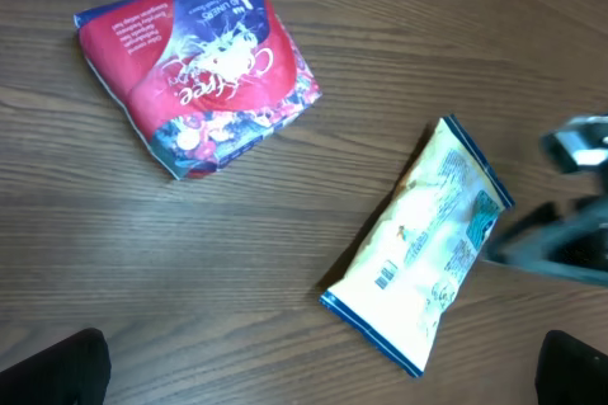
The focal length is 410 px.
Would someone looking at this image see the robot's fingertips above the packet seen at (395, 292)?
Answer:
No
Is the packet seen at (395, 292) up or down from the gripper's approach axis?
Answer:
Down
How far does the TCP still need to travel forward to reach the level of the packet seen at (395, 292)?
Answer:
About 23 cm
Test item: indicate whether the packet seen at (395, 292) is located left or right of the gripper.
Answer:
Right
